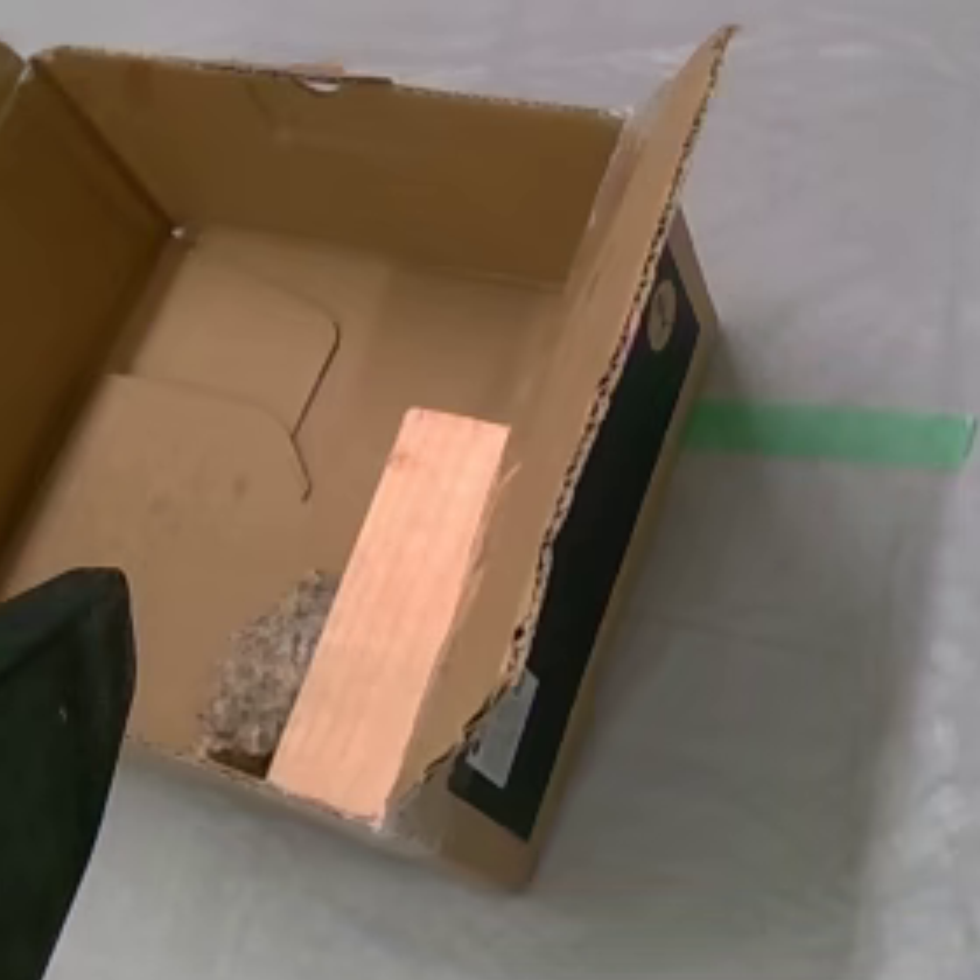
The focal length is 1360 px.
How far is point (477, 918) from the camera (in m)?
0.39
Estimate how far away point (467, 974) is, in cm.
38.2
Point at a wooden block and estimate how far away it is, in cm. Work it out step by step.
Pixel: (337, 761)
Edges: (323, 801), (469, 419)
Size in pixels = √((469 - 323)² + (801 - 419)²) = 409 px
Real size ≈ 11.8 cm
Distance from the camera = focal length · real size / size in pixels = 1360 · 11.8 / 409 = 39.2 cm
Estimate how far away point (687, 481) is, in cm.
43.9
